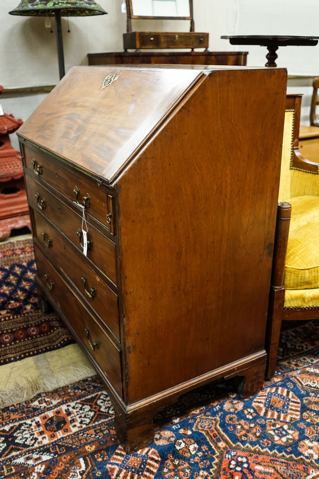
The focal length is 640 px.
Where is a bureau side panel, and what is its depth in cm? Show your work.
Pixel: (201, 232)
Edge pixels: (165, 388), (237, 72)
Size in pixels = √((237 - 165)² + (388 - 72)²) = 324 px
True size ≈ 88.5 cm
Distance from the camera = focal length · true size / size in pixels = 640 · 88.5 / 324 = 174.8 cm
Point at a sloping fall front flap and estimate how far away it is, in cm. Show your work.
Pixel: (105, 114)
Edge pixels: (32, 141), (201, 73)
Size in pixels = √((201 - 32)² + (141 - 73)²) = 182 px
True size ≈ 51.2 cm
Distance from the camera = focal length · true size / size in pixels = 640 · 51.2 / 182 = 180.0 cm
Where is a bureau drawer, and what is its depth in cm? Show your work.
Pixel: (80, 321)
Edge pixels: (34, 246), (122, 396)
Size in pixels = √((122 - 34)² + (396 - 246)²) = 174 px
True size ≈ 56.3 cm
Distance from the camera = focal length · true size / size in pixels = 640 · 56.3 / 174 = 207.1 cm
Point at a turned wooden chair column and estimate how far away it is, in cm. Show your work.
Pixel: (277, 286)
Edge pixels: (269, 377), (284, 201)
Size in pixels = √((284 - 269)² + (377 - 201)²) = 177 px
True size ≈ 55.0 cm
Distance from the camera = focal length · true size / size in pixels = 640 · 55.0 / 177 = 198.9 cm
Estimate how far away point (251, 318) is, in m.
1.975
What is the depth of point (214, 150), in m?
1.699
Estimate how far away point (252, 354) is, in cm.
203.3
